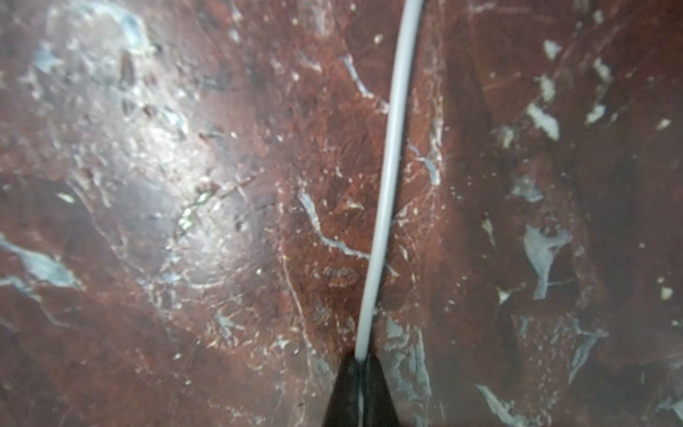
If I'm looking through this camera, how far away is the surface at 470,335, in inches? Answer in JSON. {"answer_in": 3.8}
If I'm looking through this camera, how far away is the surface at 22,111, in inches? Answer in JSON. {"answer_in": 2.8}
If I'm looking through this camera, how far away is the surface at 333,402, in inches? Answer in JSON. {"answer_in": 2.9}
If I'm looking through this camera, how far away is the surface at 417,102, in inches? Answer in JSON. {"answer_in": 2.8}
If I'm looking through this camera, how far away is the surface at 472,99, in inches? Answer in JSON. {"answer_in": 2.8}
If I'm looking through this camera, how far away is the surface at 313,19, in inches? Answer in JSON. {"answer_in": 2.6}
